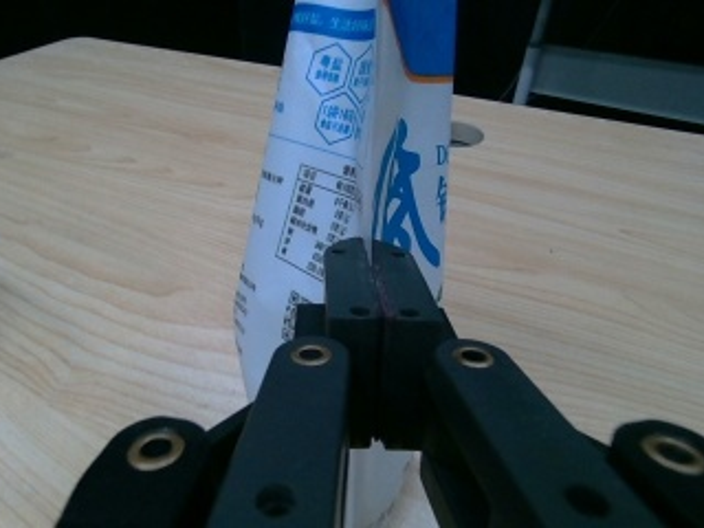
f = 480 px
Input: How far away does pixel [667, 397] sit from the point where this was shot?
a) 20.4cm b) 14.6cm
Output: a) 20.4cm
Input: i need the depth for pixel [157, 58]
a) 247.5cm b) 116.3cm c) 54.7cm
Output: c) 54.7cm
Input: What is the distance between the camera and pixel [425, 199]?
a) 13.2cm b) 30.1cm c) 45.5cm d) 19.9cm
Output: a) 13.2cm
